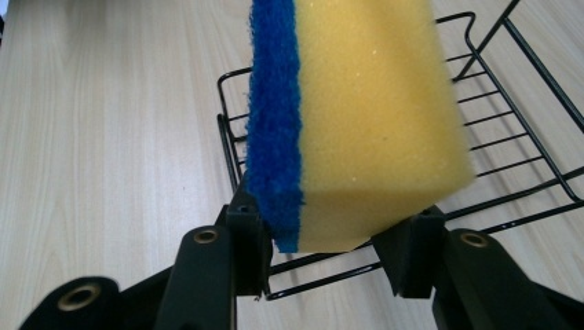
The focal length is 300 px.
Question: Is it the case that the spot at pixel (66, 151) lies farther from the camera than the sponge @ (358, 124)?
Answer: yes

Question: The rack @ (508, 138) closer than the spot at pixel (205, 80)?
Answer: yes

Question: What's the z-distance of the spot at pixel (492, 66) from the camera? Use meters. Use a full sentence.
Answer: Looking through the camera, the spot at pixel (492, 66) is about 0.258 meters away.

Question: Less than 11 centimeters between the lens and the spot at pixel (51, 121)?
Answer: no

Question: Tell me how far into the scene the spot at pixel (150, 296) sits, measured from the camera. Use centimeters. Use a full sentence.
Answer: Along the camera's viewing axis, the spot at pixel (150, 296) is 6.3 centimeters out.

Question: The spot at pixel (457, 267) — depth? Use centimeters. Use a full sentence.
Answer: From the lens, the spot at pixel (457, 267) is about 6.1 centimeters away.

